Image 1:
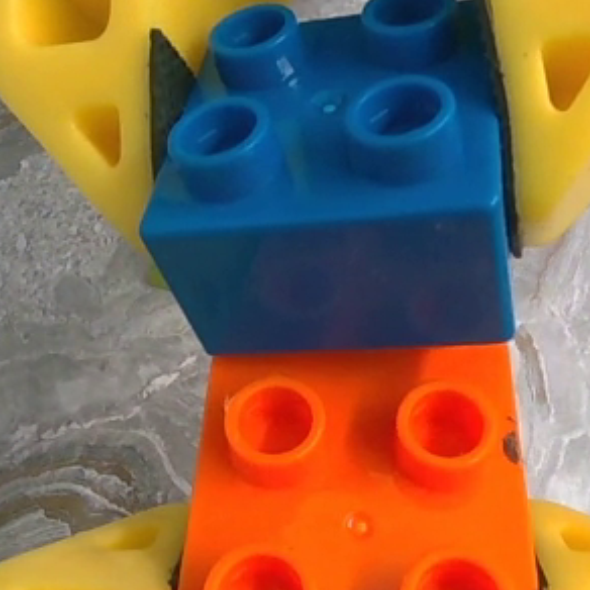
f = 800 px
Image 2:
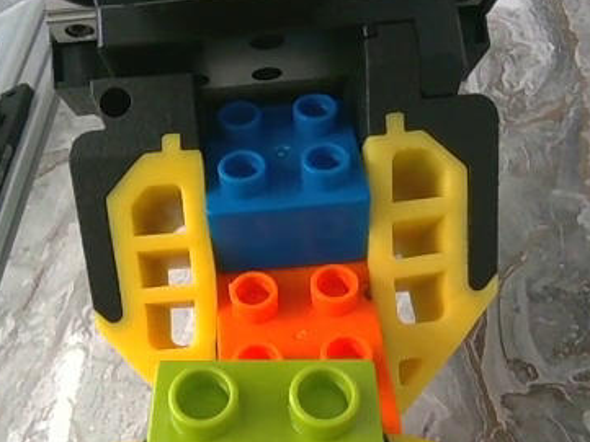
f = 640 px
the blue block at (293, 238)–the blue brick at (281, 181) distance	1.2 cm
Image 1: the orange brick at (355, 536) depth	7.0 cm
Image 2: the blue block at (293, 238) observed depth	12.7 cm
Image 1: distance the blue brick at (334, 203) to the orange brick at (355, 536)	3.0 cm
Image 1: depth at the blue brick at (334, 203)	6.6 cm
